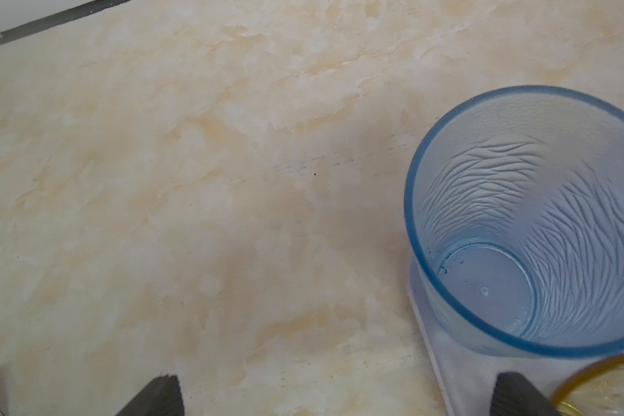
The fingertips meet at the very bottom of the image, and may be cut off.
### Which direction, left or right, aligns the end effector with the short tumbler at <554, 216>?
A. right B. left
A

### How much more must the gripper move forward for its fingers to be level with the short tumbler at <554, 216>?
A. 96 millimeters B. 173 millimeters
A

